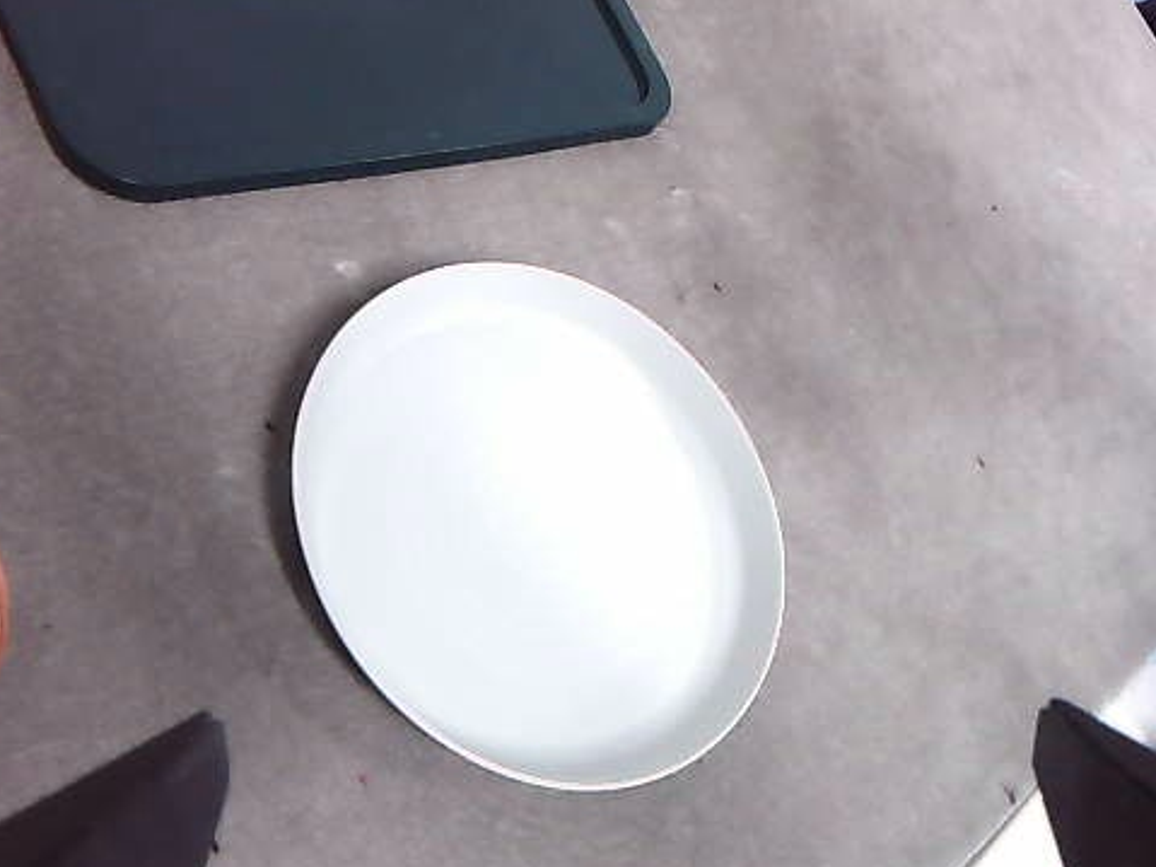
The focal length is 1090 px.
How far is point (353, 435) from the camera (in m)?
0.35
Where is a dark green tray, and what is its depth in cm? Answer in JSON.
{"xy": [305, 27], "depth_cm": 40.3}
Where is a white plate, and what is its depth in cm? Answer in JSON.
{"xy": [536, 515], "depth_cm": 37.9}
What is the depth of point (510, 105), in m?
0.45
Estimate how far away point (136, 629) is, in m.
0.30
